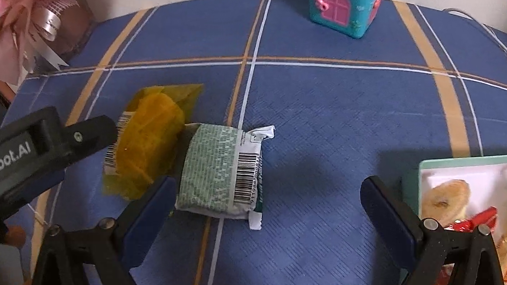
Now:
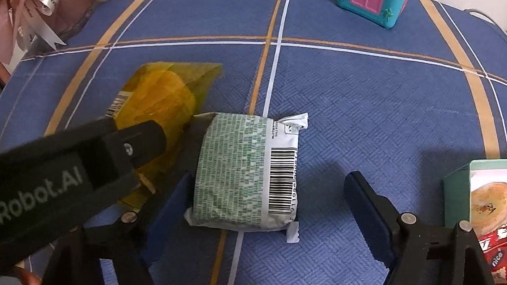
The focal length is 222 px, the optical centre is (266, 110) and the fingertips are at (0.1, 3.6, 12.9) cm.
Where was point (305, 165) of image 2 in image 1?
[271, 166]
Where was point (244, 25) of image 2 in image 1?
[225, 45]
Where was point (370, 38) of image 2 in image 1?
[338, 50]
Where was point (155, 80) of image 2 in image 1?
[152, 101]
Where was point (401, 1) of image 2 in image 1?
[367, 13]
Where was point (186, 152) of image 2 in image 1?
[180, 155]
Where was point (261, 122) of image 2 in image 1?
[233, 133]
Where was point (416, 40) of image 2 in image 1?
[385, 48]
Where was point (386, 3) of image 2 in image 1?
[353, 16]
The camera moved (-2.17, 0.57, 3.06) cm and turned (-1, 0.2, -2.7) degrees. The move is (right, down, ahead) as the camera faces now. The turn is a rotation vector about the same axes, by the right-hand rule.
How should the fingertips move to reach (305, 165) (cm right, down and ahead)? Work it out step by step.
Same point in image 1: (271, 166)
Lens distortion: small
Corrected for the turn = (271, 166) rotated by (1, -0.2, 2.7) degrees = (268, 162)
Disparity in x = 268 − 305 = -37 px
Pixels from centre = 268 − 266 = 2 px
Depth = (focal length × move right − pixels from centre × move ahead) ÷ disparity = (222 × (-2.17) − 2 × 3.06) ÷ (-37) = (-481.74 − 6.12) ÷ (-37) = -487.86 ÷ (-37) = 13.2 cm
Right of the camera ≈ 2.4 cm
Down from the camera ≈ 3.4 cm
Offset = (right, down, depth) − fingertips = (2.4, 3.4, 13.2) − (0.1, 3.6, 12.9) = (2.3, -0.2, 0.3) cm
Would closing now pinch that exact spot? maybe
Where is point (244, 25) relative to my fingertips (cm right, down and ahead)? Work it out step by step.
Same point in image 1: (225, 45)
Lens distortion: small
Corrected for the turn = (225, 45) rotated by (1, -0.2, 2.7) degrees = (227, 39)
Disparity in x = 227 − 244 = -17 px
Pixels from centre = 227 − 266 = -39 px
Depth = (focal length × move right − pixels from centre × move ahead) ÷ disparity = (222 × (-2.17) − (-39) × 3.06) ÷ (-17) = (-481.74 − (-119.34)) ÷ (-17) = -362.4 ÷ (-17) = 21.3 cm
Right of the camera ≈ -2.2 cm
Down from the camera ≈ -8.7 cm
Offset = (right, down, depth) − fingertips = (-2.2, -8.7, 21.3) − (0.1, 3.6, 12.9) = (-2.3, -12.3, 8.4) cm
Would closing now pinch that exact spot? no
